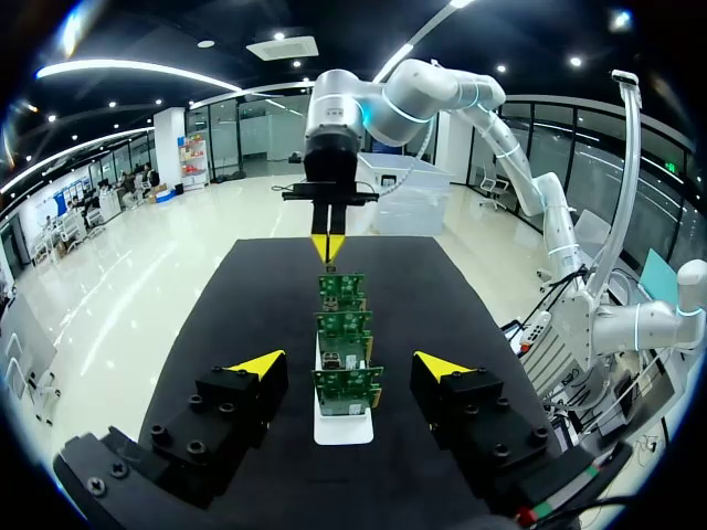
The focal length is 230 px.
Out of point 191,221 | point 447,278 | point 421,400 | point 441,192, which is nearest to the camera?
point 421,400

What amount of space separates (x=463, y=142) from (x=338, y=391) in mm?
5981

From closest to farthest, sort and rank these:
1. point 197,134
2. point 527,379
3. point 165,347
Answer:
point 527,379 < point 165,347 < point 197,134

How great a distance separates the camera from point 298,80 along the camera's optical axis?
12.822 ft

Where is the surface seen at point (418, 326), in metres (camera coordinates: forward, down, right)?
(0.446, 0.115, 0.124)

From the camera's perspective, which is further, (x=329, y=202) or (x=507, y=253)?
(x=507, y=253)

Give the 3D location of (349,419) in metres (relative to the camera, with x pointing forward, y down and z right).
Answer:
(0.277, 0.210, -0.009)

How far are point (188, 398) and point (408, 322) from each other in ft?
1.434

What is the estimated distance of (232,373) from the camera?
0.069 meters

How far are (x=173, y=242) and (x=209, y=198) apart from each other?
192.8 cm

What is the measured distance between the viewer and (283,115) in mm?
4434

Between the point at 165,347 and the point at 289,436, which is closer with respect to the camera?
the point at 289,436

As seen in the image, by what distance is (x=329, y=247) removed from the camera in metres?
0.300

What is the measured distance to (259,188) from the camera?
4207 millimetres

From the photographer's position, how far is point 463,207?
3939 millimetres

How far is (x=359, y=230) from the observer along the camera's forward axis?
2.643 meters

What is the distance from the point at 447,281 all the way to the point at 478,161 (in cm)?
558.9

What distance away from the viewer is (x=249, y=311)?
0.453m

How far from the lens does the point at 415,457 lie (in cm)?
22.8

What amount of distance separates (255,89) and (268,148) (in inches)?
64.33

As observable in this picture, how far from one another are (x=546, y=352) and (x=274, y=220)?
9.844 feet

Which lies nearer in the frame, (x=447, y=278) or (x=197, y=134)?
(x=447, y=278)

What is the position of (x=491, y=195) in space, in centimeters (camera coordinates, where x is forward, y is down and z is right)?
(436.7, -162.1, 300.1)
